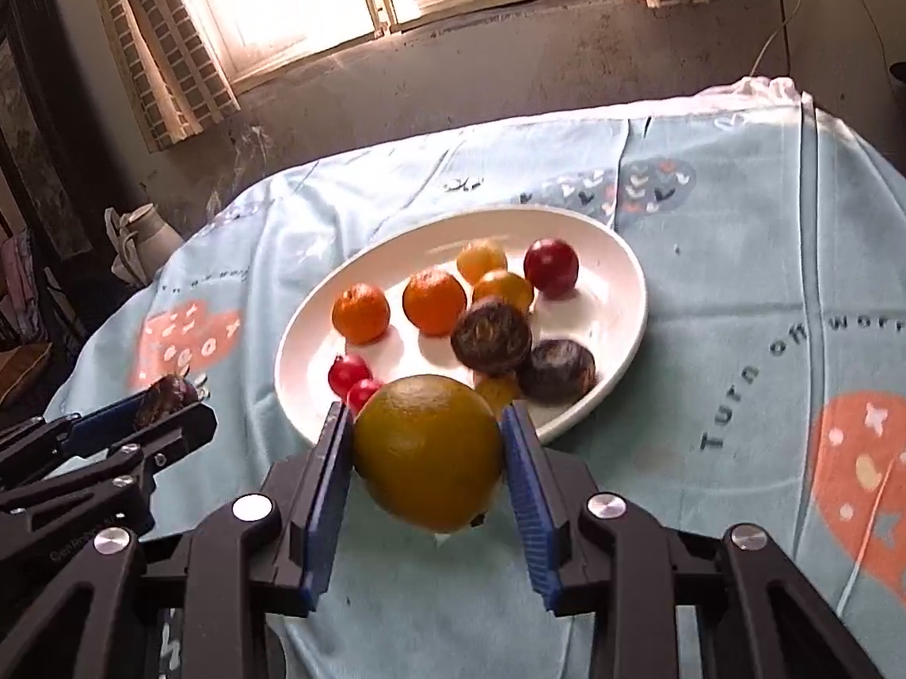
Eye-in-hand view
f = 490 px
By the rule that equal-sized things look smaller with distance, which of two equal-sized objects at these positions would seem largest, the red tomato at (550, 263) or the yellow fruit at (427, 438)? Return JSON.

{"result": "the yellow fruit"}

Which side of the photo, top or bottom, should a crop start from so that the dark fruit at (558, 370) disappears before the red tomato at (550, 263)? Return JSON.

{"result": "bottom"}

